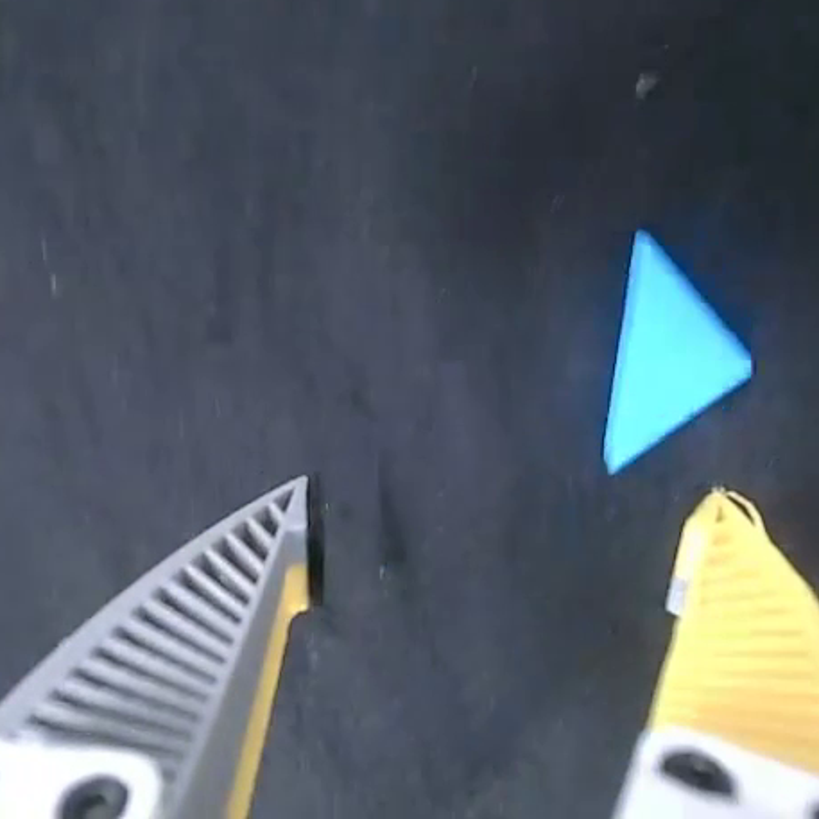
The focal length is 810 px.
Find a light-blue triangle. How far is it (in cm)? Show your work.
Position in the image: (669, 359)
Edge pixels: (618, 350), (749, 369)
Size in the image = sqrt((749 - 618)^2 + (369 - 350)^2) = 132 px
Real size: about 2.5 cm
Distance from the camera = focal length * real size / size in the image = 810 * 2.5 / 132 = 15.3 cm
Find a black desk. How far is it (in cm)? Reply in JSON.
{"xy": [165, 228], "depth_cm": 17.4}
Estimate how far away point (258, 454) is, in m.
0.186
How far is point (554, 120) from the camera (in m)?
0.156
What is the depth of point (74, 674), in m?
0.087
